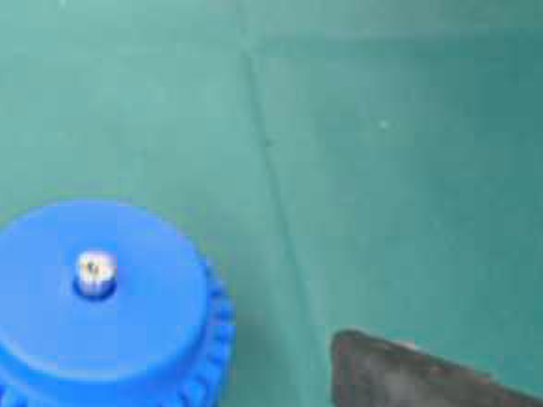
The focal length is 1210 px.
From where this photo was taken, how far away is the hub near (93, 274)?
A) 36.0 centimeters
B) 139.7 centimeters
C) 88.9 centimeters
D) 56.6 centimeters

A

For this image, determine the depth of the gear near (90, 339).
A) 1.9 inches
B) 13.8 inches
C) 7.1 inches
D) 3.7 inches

B

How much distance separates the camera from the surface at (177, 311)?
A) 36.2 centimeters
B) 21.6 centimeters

A

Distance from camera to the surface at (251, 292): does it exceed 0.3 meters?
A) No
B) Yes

B

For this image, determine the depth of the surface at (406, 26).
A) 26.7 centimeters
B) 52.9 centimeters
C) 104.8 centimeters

B

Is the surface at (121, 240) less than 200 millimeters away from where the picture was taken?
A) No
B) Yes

A

